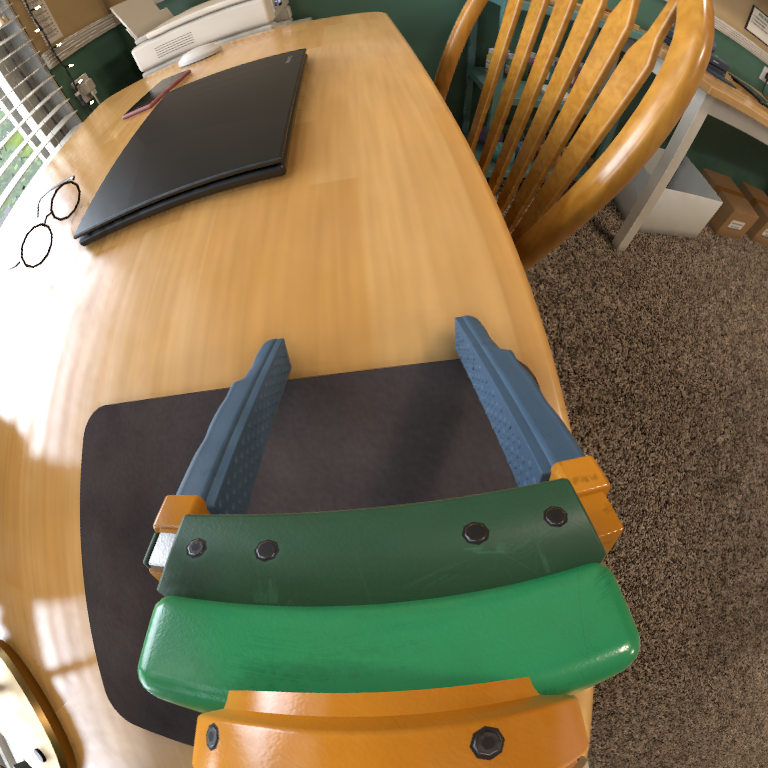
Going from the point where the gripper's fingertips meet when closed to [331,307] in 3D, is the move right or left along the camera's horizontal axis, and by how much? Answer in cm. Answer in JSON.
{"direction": "left", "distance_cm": 2.2}

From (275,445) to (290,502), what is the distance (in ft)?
0.090

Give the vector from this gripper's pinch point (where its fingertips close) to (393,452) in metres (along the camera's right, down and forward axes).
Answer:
(0.011, 0.050, -0.014)

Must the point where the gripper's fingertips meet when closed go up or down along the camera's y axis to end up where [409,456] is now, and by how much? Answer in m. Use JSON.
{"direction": "down", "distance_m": 0.052}

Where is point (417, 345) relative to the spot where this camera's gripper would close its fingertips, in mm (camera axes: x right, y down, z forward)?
(23, 1, 6)

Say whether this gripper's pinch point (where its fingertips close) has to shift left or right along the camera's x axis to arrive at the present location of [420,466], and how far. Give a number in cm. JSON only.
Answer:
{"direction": "right", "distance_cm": 2.2}

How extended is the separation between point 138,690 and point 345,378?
225 millimetres

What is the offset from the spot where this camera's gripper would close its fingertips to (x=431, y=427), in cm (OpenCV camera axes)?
(2.8, 3.9, -1.1)

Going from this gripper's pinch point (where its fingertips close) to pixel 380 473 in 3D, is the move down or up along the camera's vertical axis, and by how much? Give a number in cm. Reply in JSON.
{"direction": "down", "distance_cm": 5.9}

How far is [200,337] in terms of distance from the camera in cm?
18.5

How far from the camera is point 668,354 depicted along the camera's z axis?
3.029 feet

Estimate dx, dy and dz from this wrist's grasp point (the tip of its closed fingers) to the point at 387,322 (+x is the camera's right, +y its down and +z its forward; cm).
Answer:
(0.8, -1.1, 1.1)

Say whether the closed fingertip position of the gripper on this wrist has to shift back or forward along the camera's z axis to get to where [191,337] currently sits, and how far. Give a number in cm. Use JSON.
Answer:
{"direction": "forward", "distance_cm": 1.9}

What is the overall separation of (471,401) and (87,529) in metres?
0.233

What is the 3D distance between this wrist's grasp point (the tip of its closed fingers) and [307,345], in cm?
3.4

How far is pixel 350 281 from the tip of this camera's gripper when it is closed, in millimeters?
44

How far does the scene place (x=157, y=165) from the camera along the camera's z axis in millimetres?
235

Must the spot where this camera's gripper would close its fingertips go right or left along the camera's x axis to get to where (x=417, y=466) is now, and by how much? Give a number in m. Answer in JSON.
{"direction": "right", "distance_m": 0.021}

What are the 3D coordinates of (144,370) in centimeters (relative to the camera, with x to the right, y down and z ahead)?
(-14.6, -0.8, 18.1)

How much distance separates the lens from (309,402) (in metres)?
0.164
